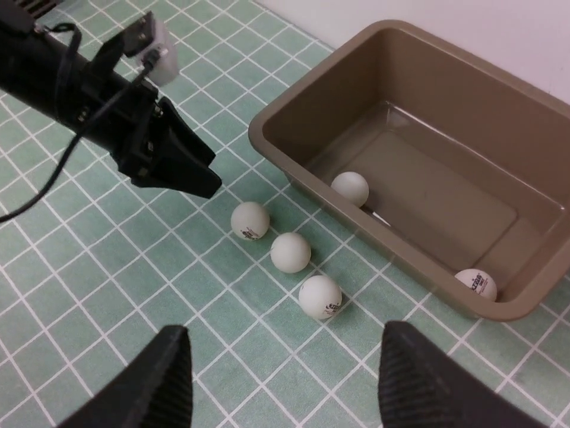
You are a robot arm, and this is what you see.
The distance between the lens and point (29, 39) is 39.1 centimetres.
The picture puts point (47, 228) at a depth of 60.6 centimetres.
When point (398, 109) and point (227, 409) are compared by camera distance, the farther is point (398, 109).
Point (438, 43) is at a depth of 57.4 centimetres.
In this image, the depth of point (110, 98) is roughly 42.8 centimetres.
